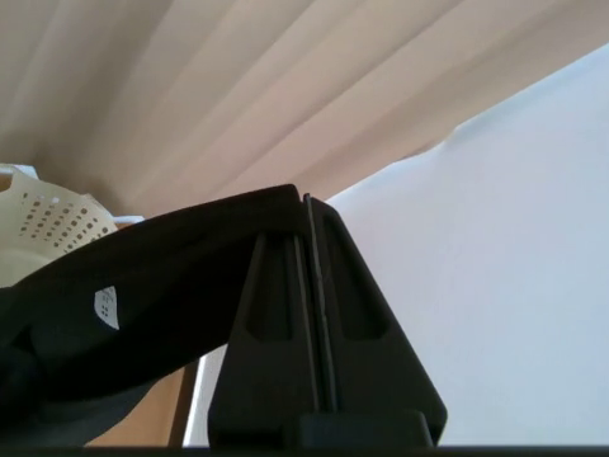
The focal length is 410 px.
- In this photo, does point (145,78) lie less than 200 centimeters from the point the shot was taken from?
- yes
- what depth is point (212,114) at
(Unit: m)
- about 0.989 meters
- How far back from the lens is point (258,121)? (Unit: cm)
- about 99.2 centimeters
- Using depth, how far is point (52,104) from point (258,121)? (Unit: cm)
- about 52.9 centimeters
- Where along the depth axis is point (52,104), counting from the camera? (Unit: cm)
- about 98.7 centimeters
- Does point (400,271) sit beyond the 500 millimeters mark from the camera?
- yes
